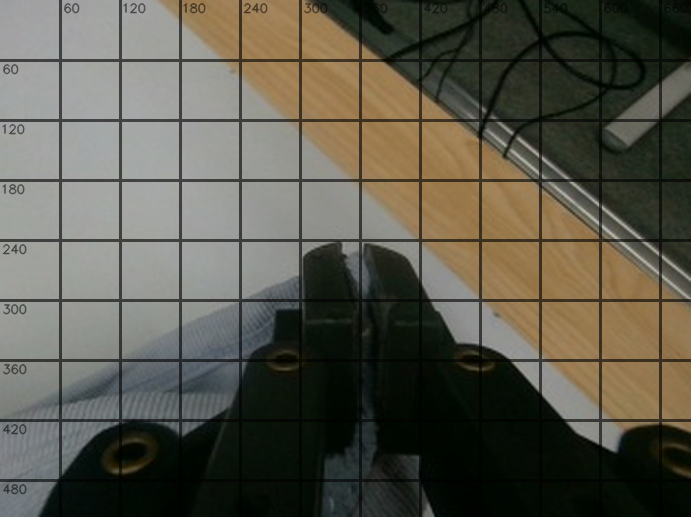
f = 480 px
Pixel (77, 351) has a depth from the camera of 19 cm.
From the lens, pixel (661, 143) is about 127 cm away.
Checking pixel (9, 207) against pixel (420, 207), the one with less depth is pixel (9, 207).
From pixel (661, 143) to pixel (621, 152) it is 13 cm.
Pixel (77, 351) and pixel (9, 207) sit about 8 cm from each other.
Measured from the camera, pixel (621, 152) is 122 cm away.
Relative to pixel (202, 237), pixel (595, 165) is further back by 97 cm.
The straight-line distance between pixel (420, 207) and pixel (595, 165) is 109 cm.
